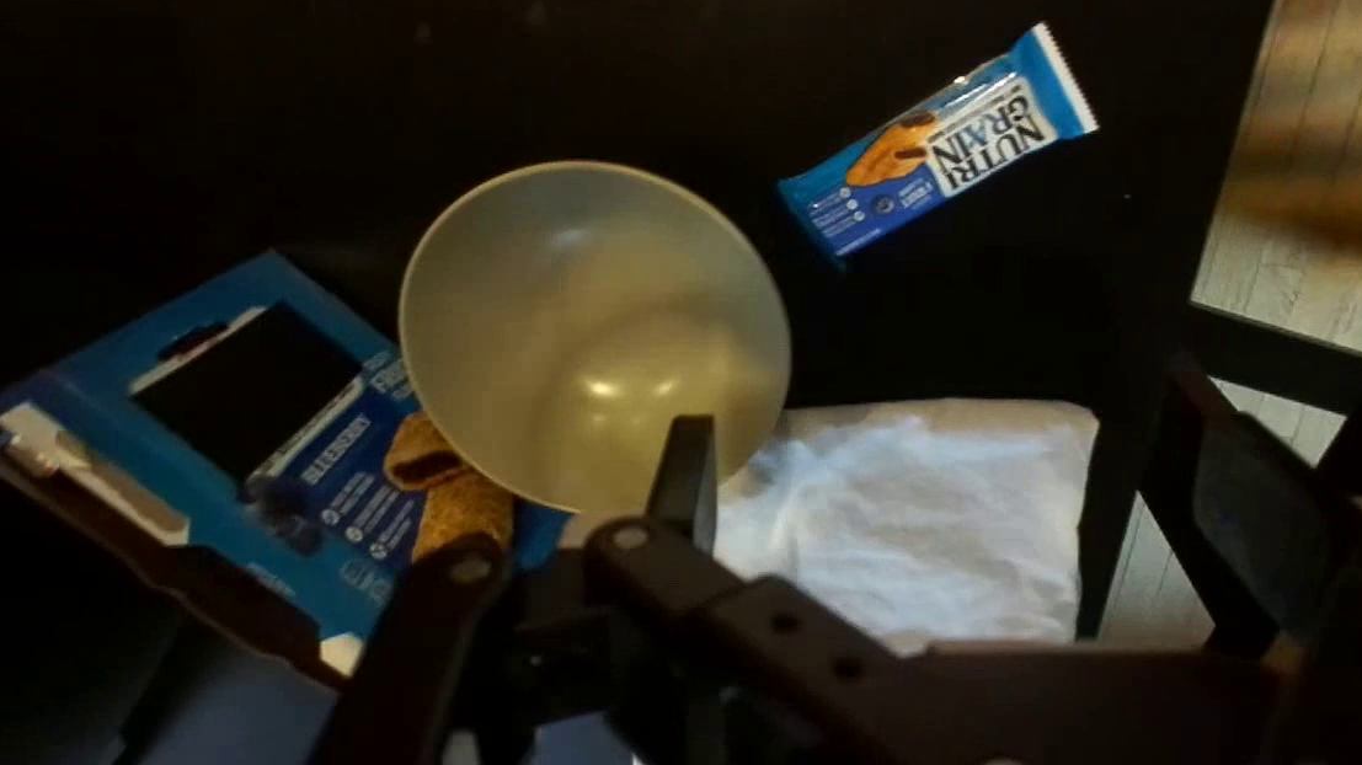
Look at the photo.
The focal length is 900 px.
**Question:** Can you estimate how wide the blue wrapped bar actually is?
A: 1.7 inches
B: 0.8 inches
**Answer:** A

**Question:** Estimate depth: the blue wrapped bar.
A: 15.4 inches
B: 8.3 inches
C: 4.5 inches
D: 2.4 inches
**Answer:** A

